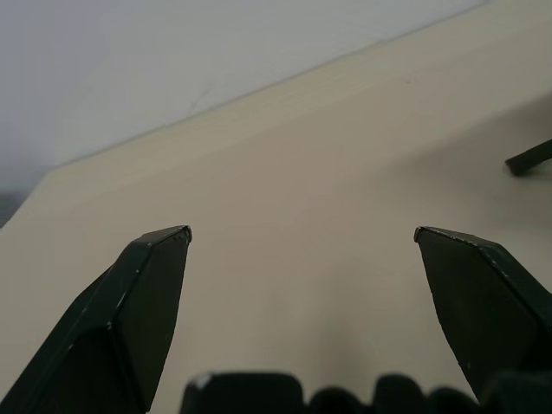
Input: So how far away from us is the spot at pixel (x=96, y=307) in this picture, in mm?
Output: It's 60 millimeters away.
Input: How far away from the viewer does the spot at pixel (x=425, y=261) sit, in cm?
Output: The camera is 9.9 centimeters from the spot at pixel (x=425, y=261).
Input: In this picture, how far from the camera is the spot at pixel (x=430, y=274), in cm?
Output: Approximately 9.6 centimeters.
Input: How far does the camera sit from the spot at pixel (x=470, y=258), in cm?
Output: Looks like 7.6 centimeters.
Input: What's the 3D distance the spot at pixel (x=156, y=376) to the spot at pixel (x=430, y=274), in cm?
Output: Approximately 7.5 centimeters.
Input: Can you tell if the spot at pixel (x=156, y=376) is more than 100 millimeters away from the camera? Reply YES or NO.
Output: NO
